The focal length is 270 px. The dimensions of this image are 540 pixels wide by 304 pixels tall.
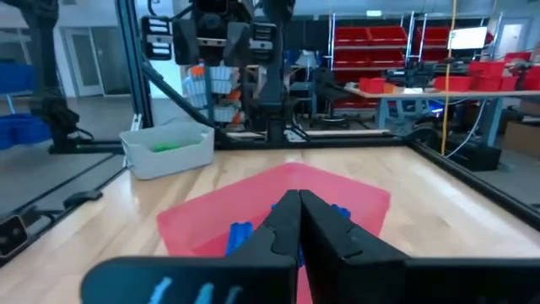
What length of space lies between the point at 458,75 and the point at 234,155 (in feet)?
8.698

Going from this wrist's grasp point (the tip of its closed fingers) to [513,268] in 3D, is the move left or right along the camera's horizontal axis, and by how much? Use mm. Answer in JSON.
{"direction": "right", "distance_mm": 20}

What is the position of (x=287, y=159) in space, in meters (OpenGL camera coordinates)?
(0.039, -0.013, -0.680)

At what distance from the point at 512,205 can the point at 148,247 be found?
0.550 metres

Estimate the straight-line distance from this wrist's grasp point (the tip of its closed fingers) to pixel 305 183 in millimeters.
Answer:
359

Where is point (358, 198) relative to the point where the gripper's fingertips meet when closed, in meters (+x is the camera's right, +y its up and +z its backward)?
(0.115, -0.045, -0.285)

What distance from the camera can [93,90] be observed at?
4376 millimetres

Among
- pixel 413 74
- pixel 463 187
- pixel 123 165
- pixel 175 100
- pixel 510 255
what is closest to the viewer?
pixel 510 255

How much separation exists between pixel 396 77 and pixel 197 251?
2.682 meters

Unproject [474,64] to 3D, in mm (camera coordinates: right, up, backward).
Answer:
(1800, 791, -2396)

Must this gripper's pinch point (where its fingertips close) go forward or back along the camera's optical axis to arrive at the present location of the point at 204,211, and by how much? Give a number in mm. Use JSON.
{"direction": "forward", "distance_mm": 256}

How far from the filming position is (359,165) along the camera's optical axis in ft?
2.062

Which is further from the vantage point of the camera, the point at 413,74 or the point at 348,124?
the point at 348,124

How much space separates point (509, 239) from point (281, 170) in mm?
332

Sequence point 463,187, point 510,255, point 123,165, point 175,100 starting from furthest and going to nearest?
point 175,100 → point 123,165 → point 463,187 → point 510,255

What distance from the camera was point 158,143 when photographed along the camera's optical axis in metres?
0.686

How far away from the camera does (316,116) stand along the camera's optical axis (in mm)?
4069

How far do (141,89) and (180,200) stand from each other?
14.17 inches

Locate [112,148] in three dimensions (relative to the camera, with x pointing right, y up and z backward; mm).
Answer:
(-443, 16, -757)

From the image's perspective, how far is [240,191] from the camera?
40.3 cm

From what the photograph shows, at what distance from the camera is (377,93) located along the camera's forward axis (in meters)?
2.419

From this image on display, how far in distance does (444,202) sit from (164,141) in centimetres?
62.3

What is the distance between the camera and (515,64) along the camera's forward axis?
7.759ft

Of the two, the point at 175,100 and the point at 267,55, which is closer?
the point at 267,55

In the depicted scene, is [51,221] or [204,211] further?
[51,221]

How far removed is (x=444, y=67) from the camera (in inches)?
104.33

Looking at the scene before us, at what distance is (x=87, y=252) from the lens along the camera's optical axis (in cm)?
36.2
